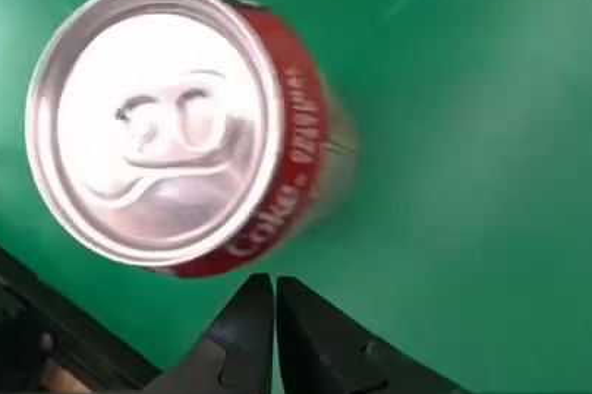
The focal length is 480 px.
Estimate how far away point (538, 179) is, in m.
0.178
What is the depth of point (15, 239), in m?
0.254
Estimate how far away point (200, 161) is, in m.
0.088
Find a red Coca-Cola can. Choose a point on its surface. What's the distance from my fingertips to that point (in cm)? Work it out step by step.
Where the fingertips would meet: at (273, 295), depth ~ 11.0 cm
Red Coca-Cola can: at (194, 142), depth ~ 8.9 cm
Ahead = object depth - fingertip depth = 8.9 - 11.0 = -2.1 cm
Right of the fingertips ~ -1.7 cm
Down from the fingertips ~ -3.2 cm
Total distance = sqrt(ahead**2 + right**2 + down**2) = sqrt((-2.1)**2 + (-1.7)**2 + (-3.2)**2) = 4.2 cm
